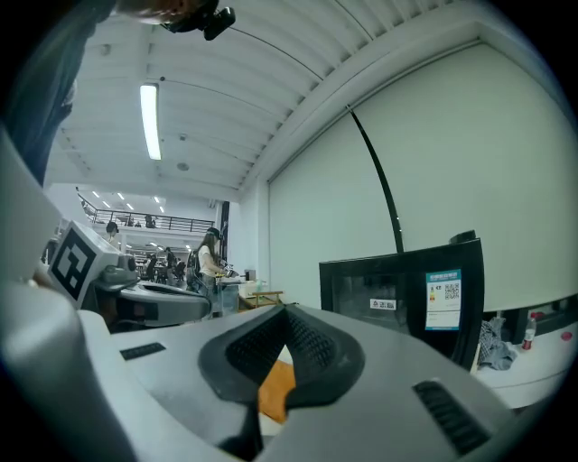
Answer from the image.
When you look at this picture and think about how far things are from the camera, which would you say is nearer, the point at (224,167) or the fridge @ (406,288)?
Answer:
The fridge @ (406,288)
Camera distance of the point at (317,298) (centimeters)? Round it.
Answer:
126 cm
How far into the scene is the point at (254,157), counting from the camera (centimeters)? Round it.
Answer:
215 cm
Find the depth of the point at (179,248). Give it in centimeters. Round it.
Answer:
549 cm
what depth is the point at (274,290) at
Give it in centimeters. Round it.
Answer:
191 cm
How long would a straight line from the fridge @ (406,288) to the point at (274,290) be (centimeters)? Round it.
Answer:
190 cm
